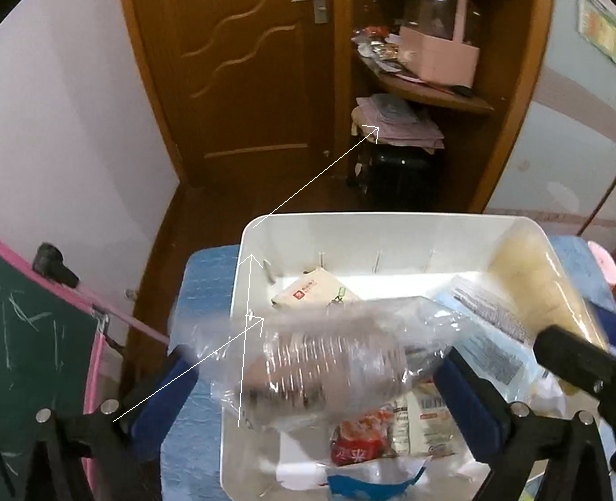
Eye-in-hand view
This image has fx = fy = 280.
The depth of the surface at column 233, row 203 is 136.4 centimetres.
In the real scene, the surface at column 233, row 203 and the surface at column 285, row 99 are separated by 57.5 centimetres, point to point.
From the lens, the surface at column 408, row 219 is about 24.1 centimetres away.
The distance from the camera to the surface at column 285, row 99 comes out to 111.5 centimetres.
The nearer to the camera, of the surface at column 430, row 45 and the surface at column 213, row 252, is the surface at column 213, row 252.
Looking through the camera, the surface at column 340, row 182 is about 142.2 centimetres away.
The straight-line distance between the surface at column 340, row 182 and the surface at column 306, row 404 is 140.5 centimetres.
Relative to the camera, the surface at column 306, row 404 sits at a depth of 8.9 centimetres.
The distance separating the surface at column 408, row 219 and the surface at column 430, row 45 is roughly 63.1 centimetres.
